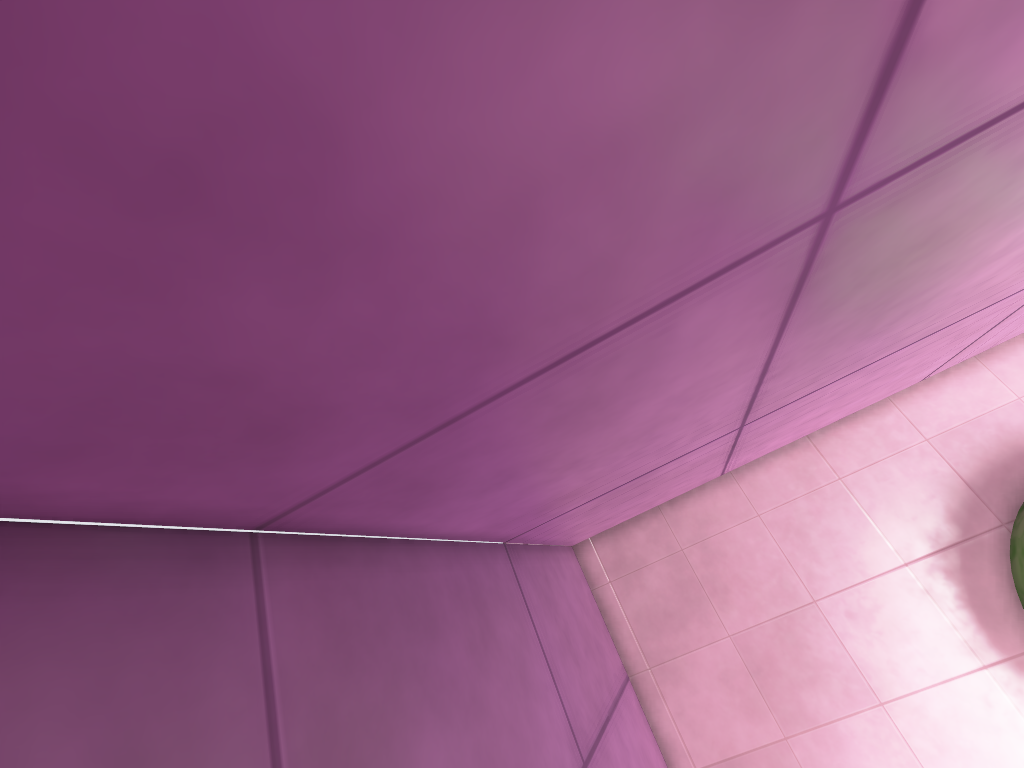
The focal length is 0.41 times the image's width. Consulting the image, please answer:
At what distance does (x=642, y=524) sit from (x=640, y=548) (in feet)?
0.22

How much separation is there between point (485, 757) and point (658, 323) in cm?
49.3

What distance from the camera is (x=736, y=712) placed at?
3.474 feet

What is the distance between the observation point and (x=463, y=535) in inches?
25.81

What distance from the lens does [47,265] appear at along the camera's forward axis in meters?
0.13

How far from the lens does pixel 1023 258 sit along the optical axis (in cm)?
53.5

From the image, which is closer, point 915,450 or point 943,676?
point 943,676

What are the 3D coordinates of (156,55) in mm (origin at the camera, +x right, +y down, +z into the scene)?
(-85, -78, 105)

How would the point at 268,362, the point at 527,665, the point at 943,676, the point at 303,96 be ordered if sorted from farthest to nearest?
the point at 943,676 → the point at 527,665 → the point at 268,362 → the point at 303,96

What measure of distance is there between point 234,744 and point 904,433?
1.45 m

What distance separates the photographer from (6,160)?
0.363 ft

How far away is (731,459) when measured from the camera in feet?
3.43

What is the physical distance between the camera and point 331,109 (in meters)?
0.13

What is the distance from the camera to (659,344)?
34.9 centimetres

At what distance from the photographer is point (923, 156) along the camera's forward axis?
26.5 cm

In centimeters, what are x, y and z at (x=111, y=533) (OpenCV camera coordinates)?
(-24.3, 9.1, 26.7)

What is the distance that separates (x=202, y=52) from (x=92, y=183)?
0.162 feet

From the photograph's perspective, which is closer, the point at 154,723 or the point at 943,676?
the point at 154,723

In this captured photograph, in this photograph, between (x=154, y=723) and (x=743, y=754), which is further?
(x=743, y=754)

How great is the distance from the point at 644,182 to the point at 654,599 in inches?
49.20

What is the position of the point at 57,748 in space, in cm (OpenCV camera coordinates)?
(-21.1, 16.9, 20.5)

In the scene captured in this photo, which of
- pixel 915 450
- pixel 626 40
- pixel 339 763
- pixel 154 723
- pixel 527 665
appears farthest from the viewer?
pixel 915 450

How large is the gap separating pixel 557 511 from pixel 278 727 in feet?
1.74
